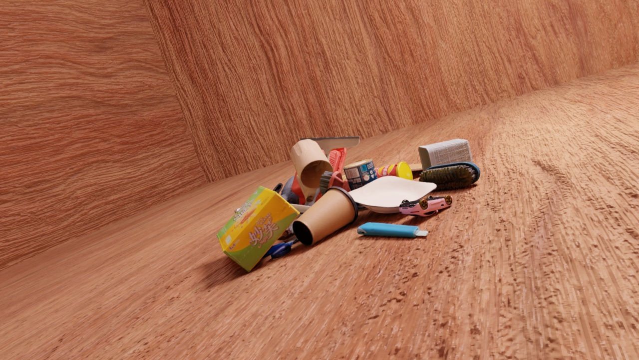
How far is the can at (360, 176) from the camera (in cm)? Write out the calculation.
Opposite edges: (346, 178), (375, 169)
Physical size across the view ≈ 7.4 cm
Size in the image = √((375 − 346)² + (178 − 169)²) = 30 px
Focal length ≈ 460 px
Depth = focal length × physical size / size in the image = 460 × 7.4 / 30 = 113.5 cm
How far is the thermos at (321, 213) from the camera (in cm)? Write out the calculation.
Opposite edges: (300, 242), (351, 195)
Physical size across the view ≈ 14.6 cm
Size in the image = √((351 − 300)² + (242 − 195)²) = 69 px
Depth = focal length × physical size / size in the image = 460 × 14.6 / 69 = 97.3 cm
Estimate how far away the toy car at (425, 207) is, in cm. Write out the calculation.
Opposite edges: (399, 210), (452, 202)
Physical size across the view ≈ 10.5 cm
Size in the image = √((452 − 399)² + (210 − 202)²) = 54 px
Depth = focal length × physical size / size in the image = 460 × 10.5 / 54 = 89.4 cm
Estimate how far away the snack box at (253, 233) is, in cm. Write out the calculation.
Opposite edges: (282, 197), (229, 257)
Physical size across the view ≈ 17.3 cm
Size in the image = √((282 − 229)² + (257 − 197)²) = 80 px
Depth = focal length × physical size / size in the image = 460 × 17.3 / 80 = 99.5 cm
